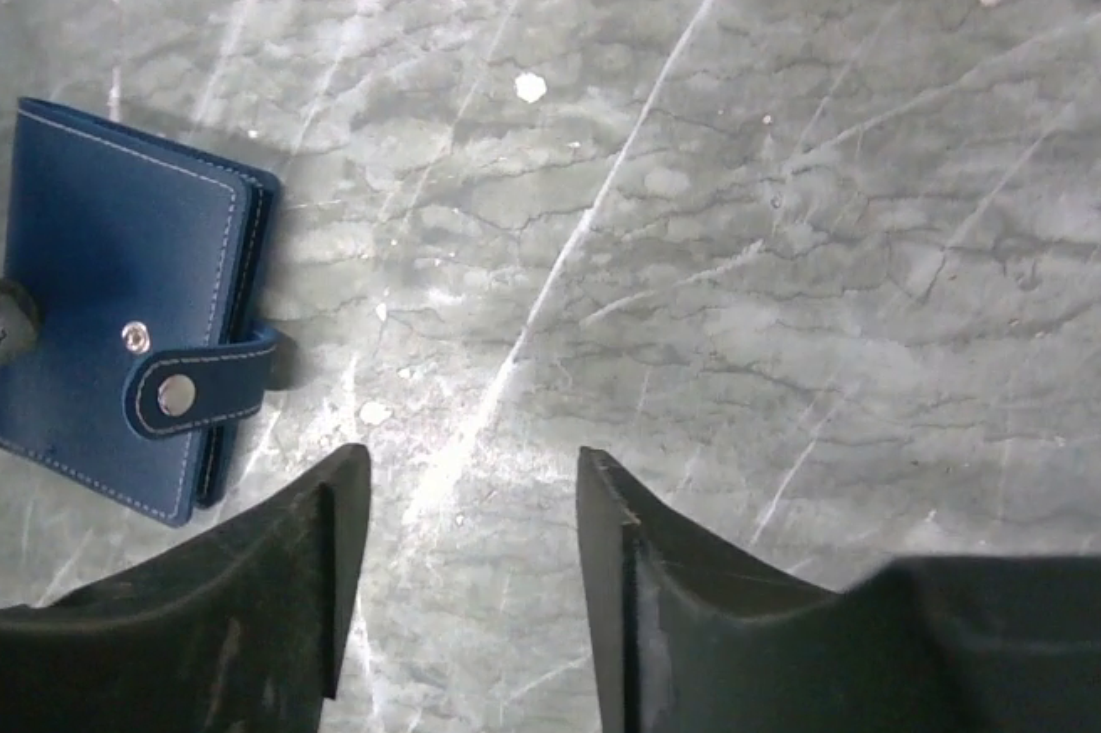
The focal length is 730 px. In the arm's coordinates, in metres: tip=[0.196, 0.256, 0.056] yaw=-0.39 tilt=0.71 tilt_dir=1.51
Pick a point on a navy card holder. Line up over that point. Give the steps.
Navy card holder: at (140, 215)
Where the gripper would land: (526, 411)
Gap right in the image: about -0.101 m
Gap up in the image: about 0.050 m
Image right, in the arm's axes = (cos(yaw), sin(yaw)) = (cos(-0.39), sin(-0.39)) = (0.925, -0.380)
Image up, in the arm's axes = (-sin(yaw), cos(yaw)) = (0.380, 0.925)
Move = gap right * image right + gap up * image up = -0.101 * (0.925, -0.380) + 0.050 * (0.380, 0.925) = (-0.074, 0.085) m
Goal = tip + move = (0.196, 0.256) + (-0.074, 0.085) = (0.122, 0.341) m
Length of the move = sqrt((-0.074)^2 + 0.085^2) = 0.113 m
Lined up to begin with (within 0.02 m)? 0.113 >= 0.02, so no
